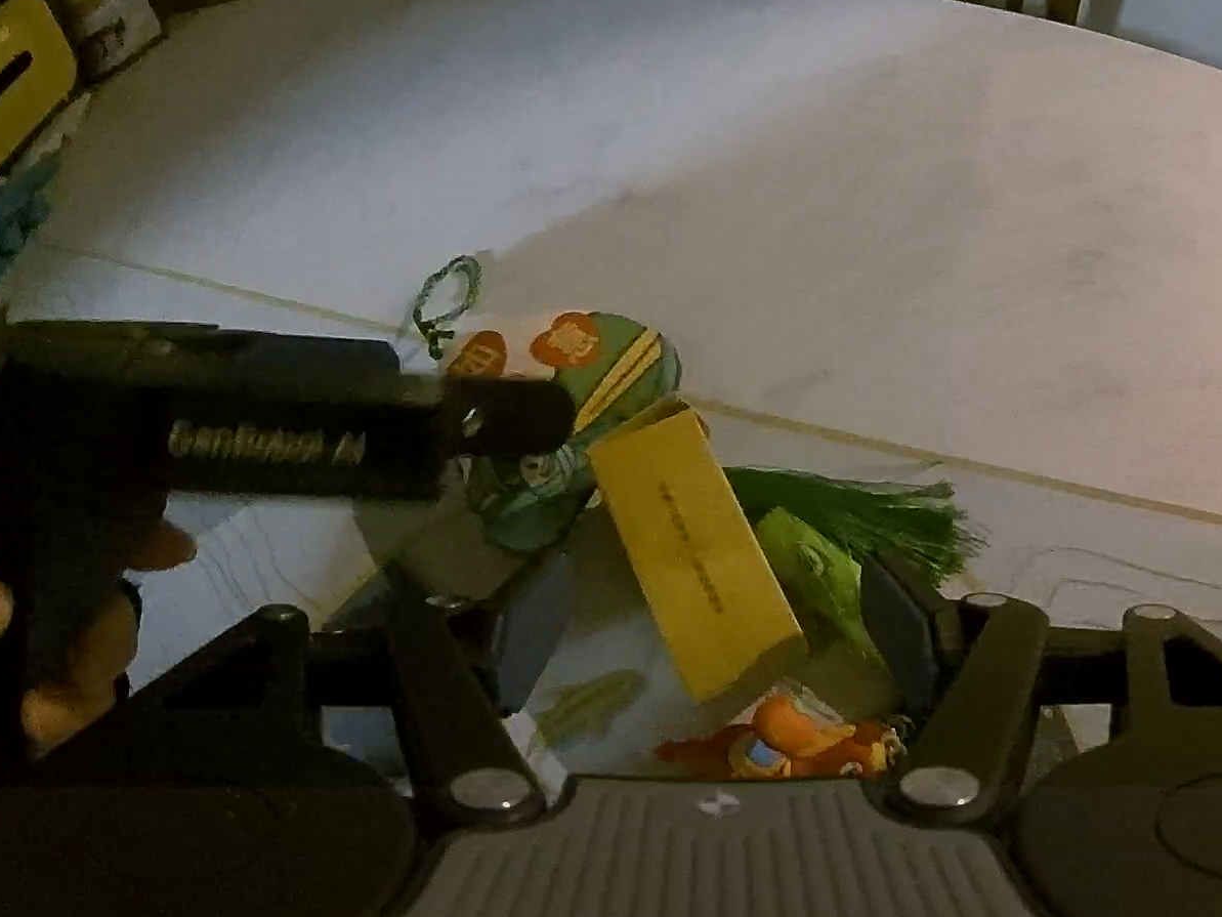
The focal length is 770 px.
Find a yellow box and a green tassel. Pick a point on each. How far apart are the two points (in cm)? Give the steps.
Yellow box: at (714, 595), depth: about 17.1 cm
Green tassel: at (919, 522), depth: about 20.7 cm
Offset across the image: about 5.8 cm
Depth offset = 20.7 - 17.1 = 3.6 cm
Total distance = sqrt(offset across the image^2 + depth offset^2) = sqrt(5.8^2 + 3.6^2) = 6.8 cm
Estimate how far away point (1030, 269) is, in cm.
26.4
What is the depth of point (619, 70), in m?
0.365
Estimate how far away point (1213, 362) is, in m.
0.232
